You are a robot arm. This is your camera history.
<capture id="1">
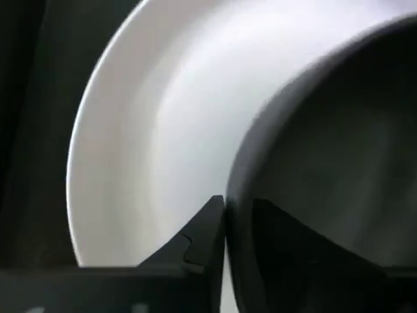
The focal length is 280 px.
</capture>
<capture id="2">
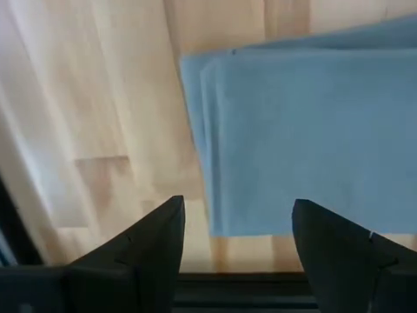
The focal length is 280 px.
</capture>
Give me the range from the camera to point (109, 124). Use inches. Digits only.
6.7

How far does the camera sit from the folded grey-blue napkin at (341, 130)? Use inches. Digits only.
5.7

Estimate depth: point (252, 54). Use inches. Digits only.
5.3

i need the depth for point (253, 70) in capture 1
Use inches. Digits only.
5.7

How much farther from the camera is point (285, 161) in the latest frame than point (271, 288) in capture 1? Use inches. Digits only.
2.9

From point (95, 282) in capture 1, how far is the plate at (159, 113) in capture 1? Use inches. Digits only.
4.4

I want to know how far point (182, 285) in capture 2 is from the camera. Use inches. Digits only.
8.5

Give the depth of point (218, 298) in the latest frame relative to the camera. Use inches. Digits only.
8.3

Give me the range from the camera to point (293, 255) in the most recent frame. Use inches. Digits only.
7.8

